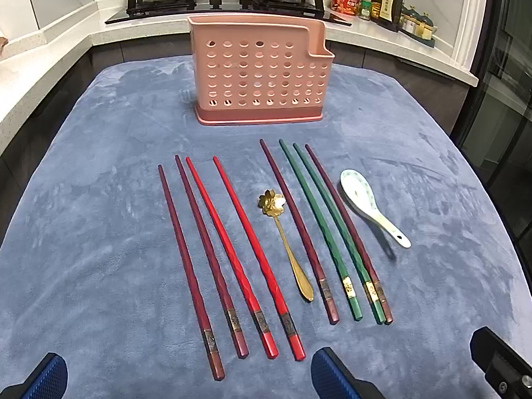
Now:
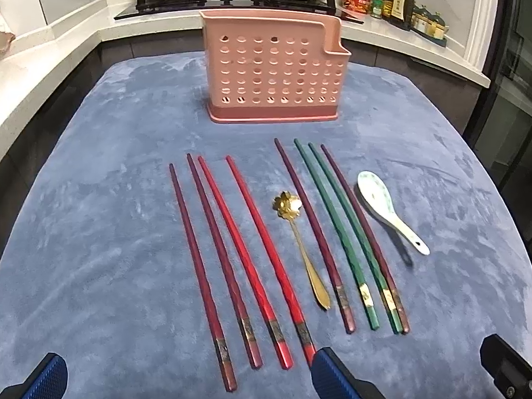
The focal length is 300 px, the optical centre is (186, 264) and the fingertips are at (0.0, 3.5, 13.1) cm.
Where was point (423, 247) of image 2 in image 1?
[404, 241]
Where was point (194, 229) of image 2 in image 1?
[182, 227]
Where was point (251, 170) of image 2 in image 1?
[237, 170]
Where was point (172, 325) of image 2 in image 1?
[161, 318]
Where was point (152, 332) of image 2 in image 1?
[143, 325]
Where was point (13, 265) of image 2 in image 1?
[9, 265]
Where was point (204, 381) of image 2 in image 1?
[193, 371]
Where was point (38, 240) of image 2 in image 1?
[32, 240]
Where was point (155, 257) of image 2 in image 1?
[145, 254]
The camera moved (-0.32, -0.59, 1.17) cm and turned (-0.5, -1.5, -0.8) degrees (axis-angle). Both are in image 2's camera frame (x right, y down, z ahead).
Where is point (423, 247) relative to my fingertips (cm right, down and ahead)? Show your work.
Match in image 1: (404, 241)
Lens distortion: too large to triangulate
Depth by eye ≈ 20.8 cm
Right of the camera ≈ 21.3 cm
Down from the camera ≈ -1.5 cm
From the fingertips = (right, down, depth) − fingertips = (21.3, -1.5, 20.8) − (0.0, 3.5, 13.1) = (21.3, -5.0, 7.7) cm
Is that point where the fingertips would close? no
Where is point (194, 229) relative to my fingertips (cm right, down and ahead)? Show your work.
Match in image 1: (182, 227)
Lens distortion: small
Without the rotation = (182, 227) rotated by (0.5, 1.5, 0.8) degrees = (190, 224)
Shift in y = 224 − 229 = -5 px, too small to triangulate
Depth by eye ≈ 27.5 cm
Right of the camera = (x − centre x) × depth ÷ focal length = (194 − 186) × 27.5 ÷ 300 = 0.7 cm
Down from the camera = (y − centre y) × depth ÷ focal length = (229 − 264) × 27.5 ÷ 300 = -3.2 cm
From the fingertips = (right, down, depth) − fingertips = (0.7, -3.2, 27.5) − (0.0, 3.5, 13.1) = (0.7, -6.7, 14.4) cm
Is that point where the fingertips would close? no
